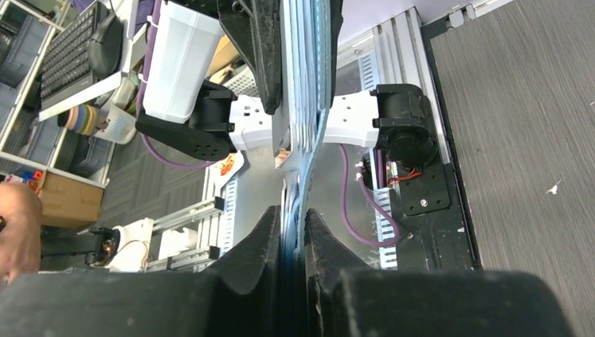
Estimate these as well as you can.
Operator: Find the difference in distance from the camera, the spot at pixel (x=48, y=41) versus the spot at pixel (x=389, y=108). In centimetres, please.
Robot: 304.9
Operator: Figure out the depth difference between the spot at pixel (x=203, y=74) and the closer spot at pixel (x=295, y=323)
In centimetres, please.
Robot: 26.0
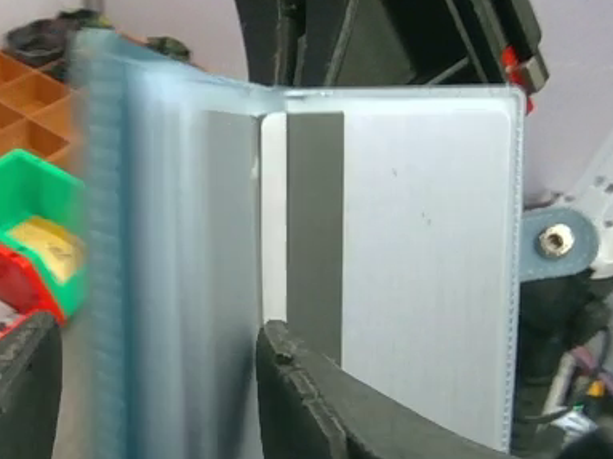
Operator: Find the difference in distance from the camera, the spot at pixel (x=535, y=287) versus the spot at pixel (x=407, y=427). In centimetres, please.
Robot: 51.8
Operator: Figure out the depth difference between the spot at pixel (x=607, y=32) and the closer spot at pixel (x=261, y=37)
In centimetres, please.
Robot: 60.9
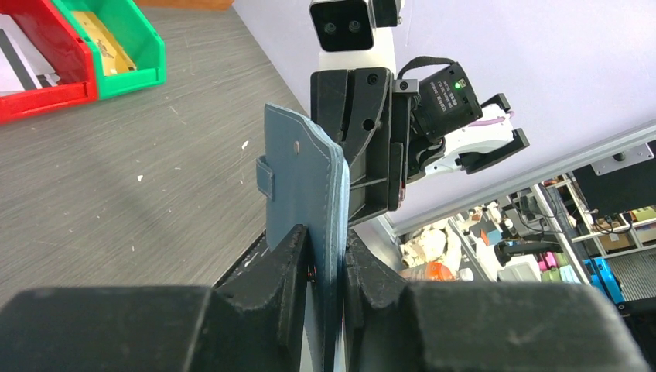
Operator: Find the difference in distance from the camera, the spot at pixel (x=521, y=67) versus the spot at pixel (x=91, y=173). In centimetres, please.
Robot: 27.6
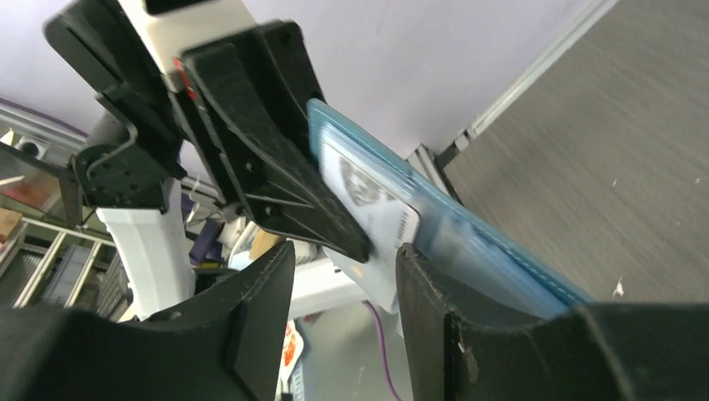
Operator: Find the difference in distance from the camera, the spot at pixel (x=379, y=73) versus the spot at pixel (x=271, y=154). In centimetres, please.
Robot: 44.0
